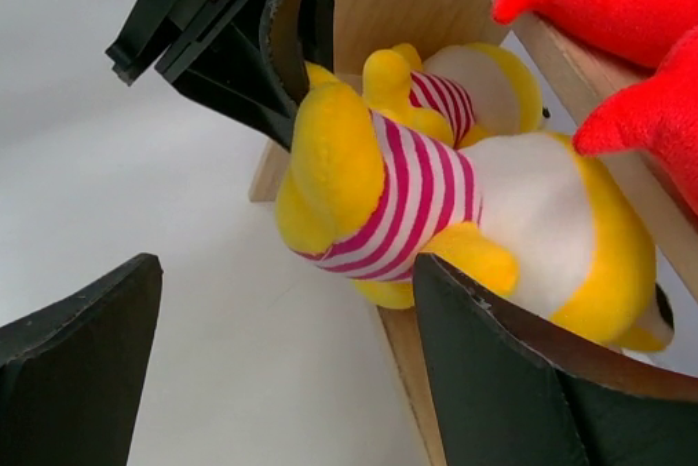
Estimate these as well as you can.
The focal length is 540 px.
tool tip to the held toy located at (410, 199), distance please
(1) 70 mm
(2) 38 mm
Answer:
1
